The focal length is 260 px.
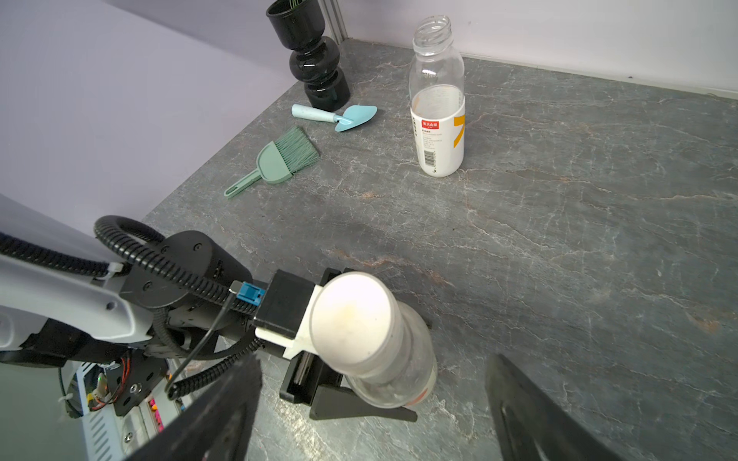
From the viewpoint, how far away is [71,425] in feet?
1.144

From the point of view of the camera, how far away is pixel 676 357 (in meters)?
0.228

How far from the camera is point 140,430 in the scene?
0.321 metres

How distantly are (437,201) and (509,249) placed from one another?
0.112 metres

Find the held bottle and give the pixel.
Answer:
(400,380)

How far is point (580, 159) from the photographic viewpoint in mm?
349

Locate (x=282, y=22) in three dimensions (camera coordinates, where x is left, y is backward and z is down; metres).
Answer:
(0.149, -0.433, -0.315)

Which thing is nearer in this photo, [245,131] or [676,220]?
[676,220]

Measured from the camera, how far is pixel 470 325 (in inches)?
11.16

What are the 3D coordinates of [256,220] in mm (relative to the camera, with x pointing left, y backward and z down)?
(201, -454, -7)

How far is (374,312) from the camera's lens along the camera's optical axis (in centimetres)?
11.5

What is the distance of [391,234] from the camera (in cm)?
36.8

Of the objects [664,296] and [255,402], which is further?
[664,296]

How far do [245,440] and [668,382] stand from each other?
33.2 cm

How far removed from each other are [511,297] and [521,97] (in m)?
0.328

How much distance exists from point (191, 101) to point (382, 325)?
2.161 ft

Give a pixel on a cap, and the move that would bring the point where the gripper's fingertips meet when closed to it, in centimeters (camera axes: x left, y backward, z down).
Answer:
(352, 319), offset (0.9, -2.1, -1.1)

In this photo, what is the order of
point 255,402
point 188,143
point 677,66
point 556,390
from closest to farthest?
1. point 255,402
2. point 556,390
3. point 677,66
4. point 188,143

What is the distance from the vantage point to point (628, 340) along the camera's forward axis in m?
0.242
